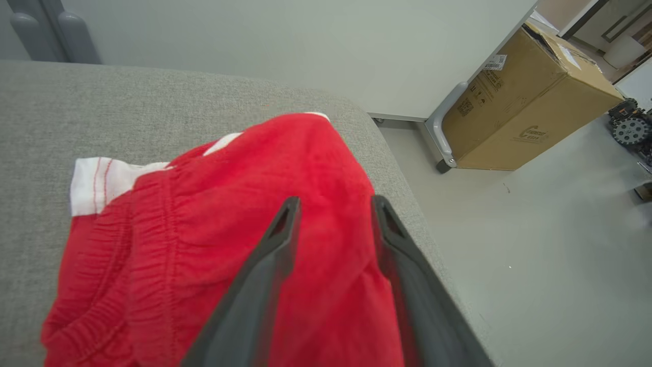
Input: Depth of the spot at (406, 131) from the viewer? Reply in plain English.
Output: From the viewpoint of this photo, the spot at (406, 131) is 90.9 cm away.
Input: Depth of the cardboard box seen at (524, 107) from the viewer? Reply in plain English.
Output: From the viewpoint of this photo, the cardboard box seen at (524, 107) is 65.2 cm away.
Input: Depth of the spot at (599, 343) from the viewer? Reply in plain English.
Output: From the viewpoint of this photo, the spot at (599, 343) is 67.0 cm away.
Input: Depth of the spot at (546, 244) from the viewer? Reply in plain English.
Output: From the viewpoint of this photo, the spot at (546, 244) is 80.3 cm away.
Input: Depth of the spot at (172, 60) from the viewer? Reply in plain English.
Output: From the viewpoint of this photo, the spot at (172, 60) is 48.8 cm away.
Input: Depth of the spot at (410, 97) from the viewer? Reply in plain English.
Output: From the viewpoint of this photo, the spot at (410, 97) is 74.6 cm away.
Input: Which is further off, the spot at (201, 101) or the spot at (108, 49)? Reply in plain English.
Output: Between the spot at (201, 101) and the spot at (108, 49), the greater distance from the camera belongs to the spot at (108, 49).
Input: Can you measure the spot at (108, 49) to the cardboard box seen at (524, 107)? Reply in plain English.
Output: The distance of the spot at (108, 49) from the cardboard box seen at (524, 107) is about 95.5 cm.
